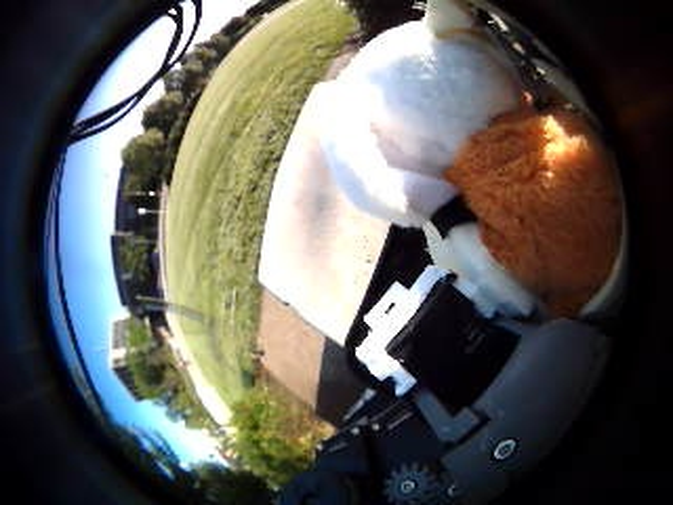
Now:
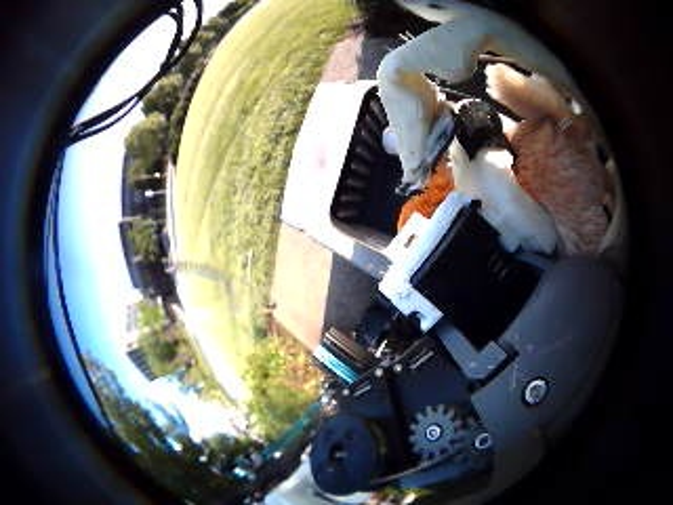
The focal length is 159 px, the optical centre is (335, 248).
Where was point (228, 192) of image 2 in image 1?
[213, 222]
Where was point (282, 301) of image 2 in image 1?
[269, 350]
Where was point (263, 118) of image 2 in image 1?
[252, 142]
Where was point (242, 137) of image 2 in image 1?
[230, 163]
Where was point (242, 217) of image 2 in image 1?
[227, 252]
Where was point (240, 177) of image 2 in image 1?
[226, 207]
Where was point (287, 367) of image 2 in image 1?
[279, 418]
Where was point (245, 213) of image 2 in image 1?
[229, 247]
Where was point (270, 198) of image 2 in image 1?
[255, 234]
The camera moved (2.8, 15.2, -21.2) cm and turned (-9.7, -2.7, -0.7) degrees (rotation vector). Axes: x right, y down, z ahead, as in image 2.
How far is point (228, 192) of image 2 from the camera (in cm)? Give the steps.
Match in image 1: (213, 222)
Lens distortion: too large to triangulate
Depth ≈ 203.9 cm
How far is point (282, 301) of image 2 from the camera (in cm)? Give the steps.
Match in image 1: (269, 350)
Lens distortion: too large to triangulate
Depth ≈ 176.8 cm
